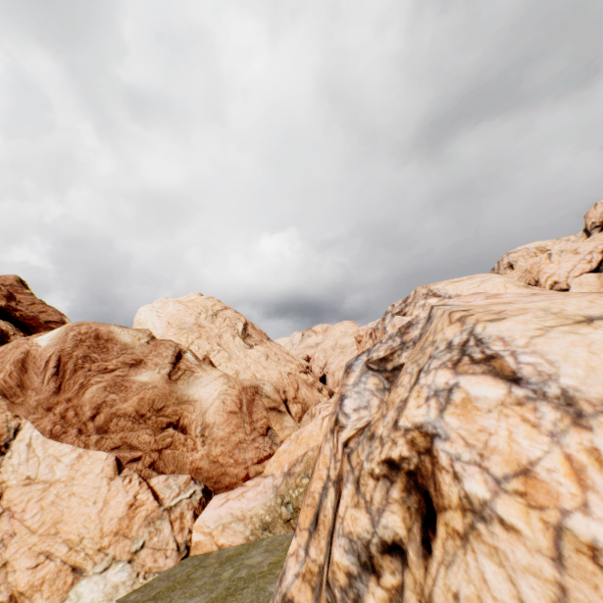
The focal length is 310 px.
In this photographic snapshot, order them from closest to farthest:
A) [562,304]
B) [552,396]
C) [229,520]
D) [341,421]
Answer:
[552,396]
[562,304]
[341,421]
[229,520]

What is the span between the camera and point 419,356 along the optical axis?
22.3ft

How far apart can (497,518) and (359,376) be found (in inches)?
225

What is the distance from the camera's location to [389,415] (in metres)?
6.46

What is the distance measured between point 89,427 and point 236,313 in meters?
17.0

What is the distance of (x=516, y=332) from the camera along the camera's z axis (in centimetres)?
533

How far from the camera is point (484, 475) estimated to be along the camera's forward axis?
14.5ft

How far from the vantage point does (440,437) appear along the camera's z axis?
5202 millimetres

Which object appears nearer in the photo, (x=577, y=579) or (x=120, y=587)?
(x=577, y=579)

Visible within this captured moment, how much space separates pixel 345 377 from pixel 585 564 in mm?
6930

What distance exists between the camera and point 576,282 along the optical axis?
34.1 m

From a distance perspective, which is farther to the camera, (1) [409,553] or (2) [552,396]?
(1) [409,553]

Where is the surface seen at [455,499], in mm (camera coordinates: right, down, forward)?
(2272, 2940, 4639)

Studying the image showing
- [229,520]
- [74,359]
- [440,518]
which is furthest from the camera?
[74,359]

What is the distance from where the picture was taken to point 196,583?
11.6 metres

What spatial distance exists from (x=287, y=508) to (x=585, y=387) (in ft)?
47.5

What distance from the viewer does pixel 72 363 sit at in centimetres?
1877

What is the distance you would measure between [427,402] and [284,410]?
2018 cm

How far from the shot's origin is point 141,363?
68.0 feet

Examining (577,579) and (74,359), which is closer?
(577,579)

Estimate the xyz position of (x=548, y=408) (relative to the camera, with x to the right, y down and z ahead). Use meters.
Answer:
(3.39, 1.48, 4.34)

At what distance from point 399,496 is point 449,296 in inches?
1029

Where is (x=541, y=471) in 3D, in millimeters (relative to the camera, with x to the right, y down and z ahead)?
(3057, 2172, 4018)
